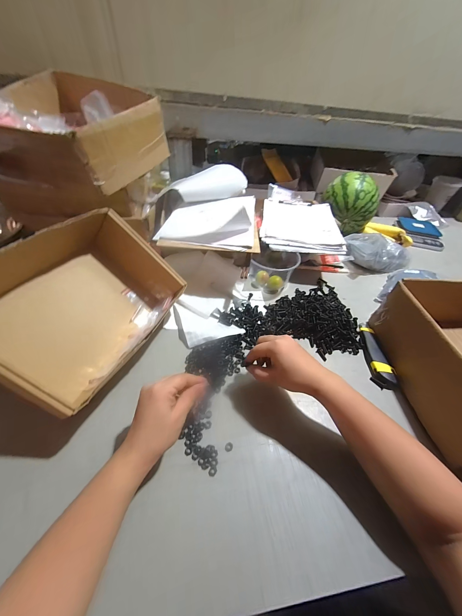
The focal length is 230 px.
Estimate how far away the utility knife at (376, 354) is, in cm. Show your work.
Edges: (359, 325), (394, 390)
True size across the view ≈ 15.8 cm
Apparent size = √((394 − 359)² + (390 − 325)²) = 74 px
Depth = focal length × true size / apparent size = 230 × 15.8 / 74 = 49.1 cm
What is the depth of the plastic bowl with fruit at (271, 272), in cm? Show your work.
Edges: (250, 263), (300, 263)
True size across the view ≈ 13.5 cm
Apparent size = 300 − 250 = 50 px
Depth = focal length × true size / apparent size = 230 × 13.5 / 50 = 62.1 cm
